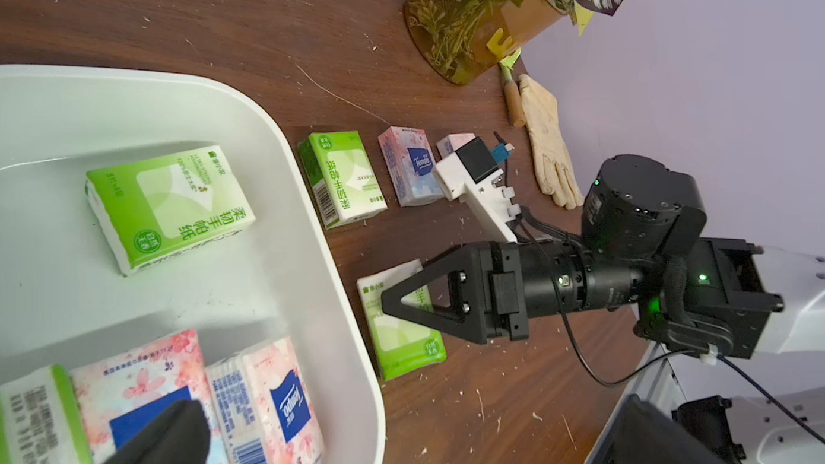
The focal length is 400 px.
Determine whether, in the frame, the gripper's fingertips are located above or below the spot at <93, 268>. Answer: below
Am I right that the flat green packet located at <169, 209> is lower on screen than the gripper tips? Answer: no
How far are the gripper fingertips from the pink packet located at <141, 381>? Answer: 0.168 meters
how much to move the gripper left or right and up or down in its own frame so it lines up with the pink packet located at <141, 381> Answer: left: 0.133 meters; down: 0.077 meters
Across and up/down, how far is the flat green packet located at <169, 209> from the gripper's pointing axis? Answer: left: 0.142 meters; down: 0.027 meters
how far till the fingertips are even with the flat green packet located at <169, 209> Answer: 0.132 meters
